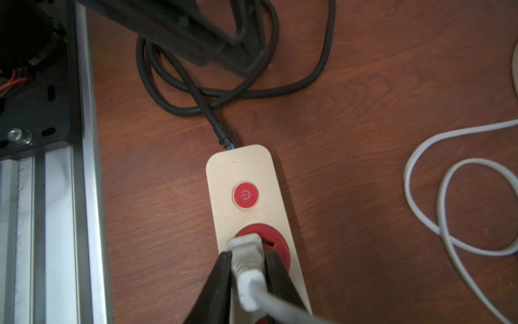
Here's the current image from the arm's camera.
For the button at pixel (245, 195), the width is 1.6 cm.
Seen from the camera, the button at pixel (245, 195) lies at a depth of 11.5 cm.
